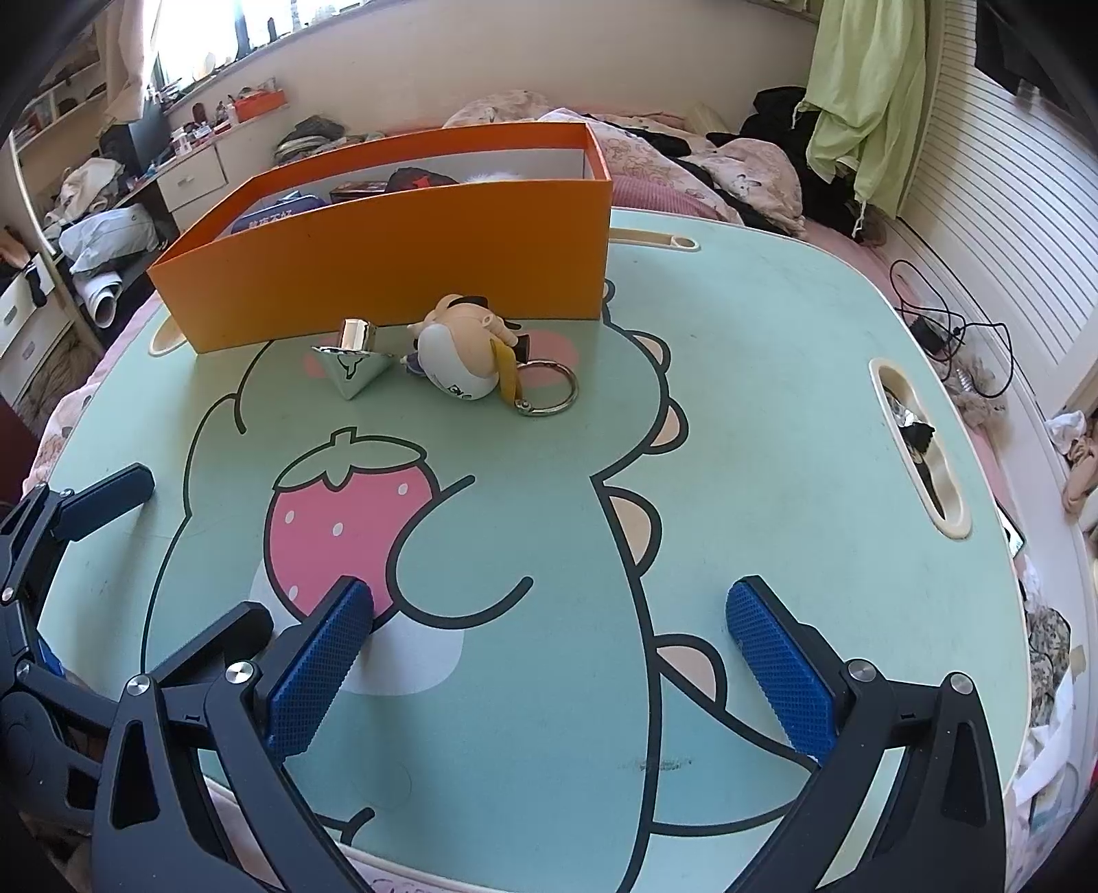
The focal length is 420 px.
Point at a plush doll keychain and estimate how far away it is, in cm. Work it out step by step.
Position in the image: (471, 354)
Endpoints: (462, 399), (517, 333)
Size in pixels = √((517 − 462)² + (399 − 333)²) = 86 px
Physical size ≈ 2.9 cm
Depth = focal length × physical size ÷ size in pixels = 420 × 2.9 ÷ 86 = 14.2 cm
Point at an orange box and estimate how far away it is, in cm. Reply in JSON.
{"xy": [528, 243], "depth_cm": 14.6}
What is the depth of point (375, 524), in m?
0.125
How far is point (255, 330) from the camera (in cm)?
17.3
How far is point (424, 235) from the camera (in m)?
0.140
